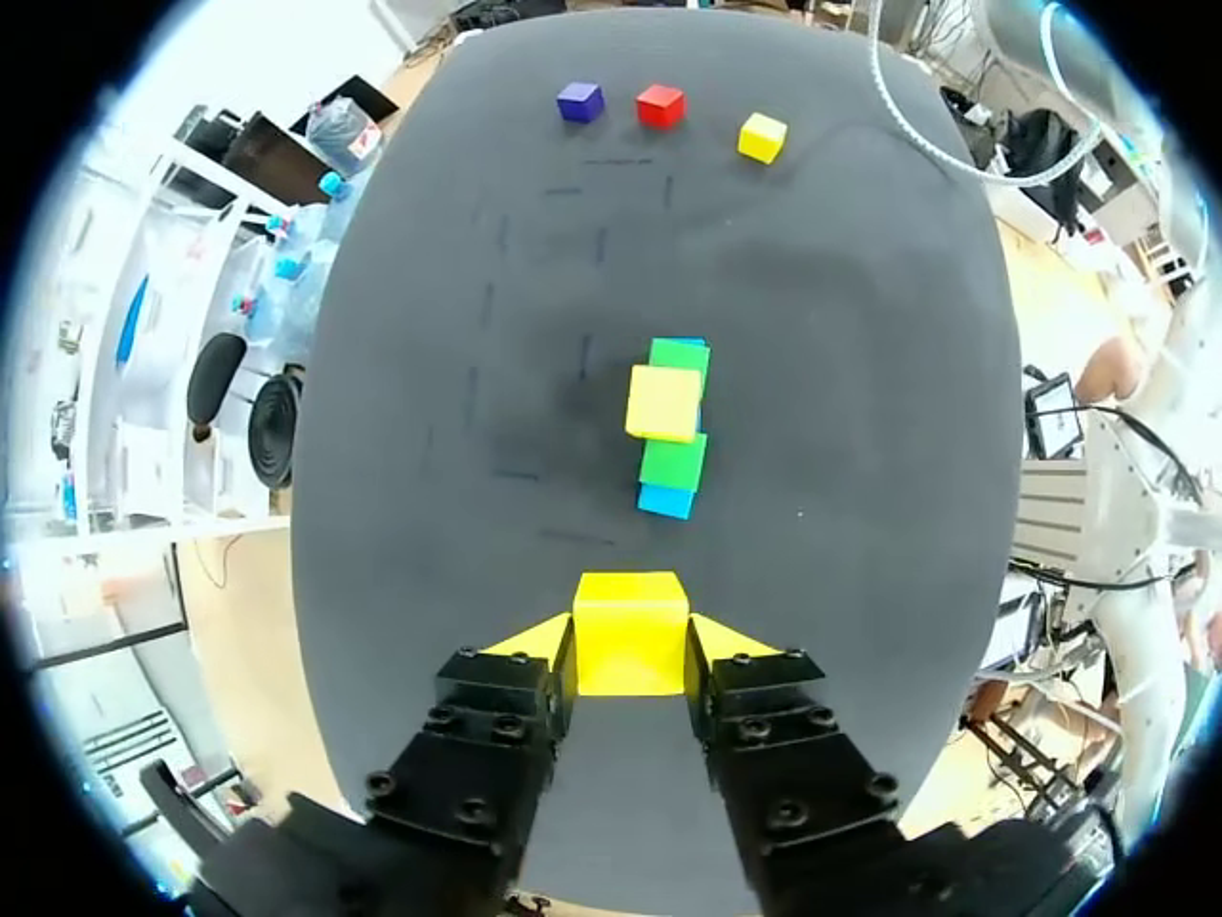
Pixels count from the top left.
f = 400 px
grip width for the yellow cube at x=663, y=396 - 3.0 centimetres
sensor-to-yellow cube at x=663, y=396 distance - 17.4 centimetres
